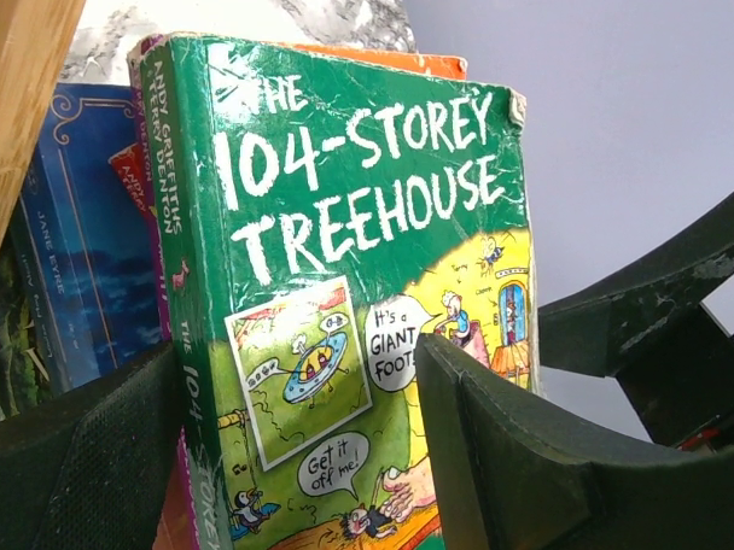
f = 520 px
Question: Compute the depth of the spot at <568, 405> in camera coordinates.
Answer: approx. 25.9 in

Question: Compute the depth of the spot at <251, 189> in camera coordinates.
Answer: approx. 4.6 in

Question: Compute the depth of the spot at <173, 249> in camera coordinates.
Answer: approx. 4.6 in

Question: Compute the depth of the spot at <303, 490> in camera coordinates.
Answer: approx. 5.1 in

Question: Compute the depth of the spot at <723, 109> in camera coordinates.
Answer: approx. 21.5 in

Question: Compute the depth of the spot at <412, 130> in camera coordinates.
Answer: approx. 6.1 in

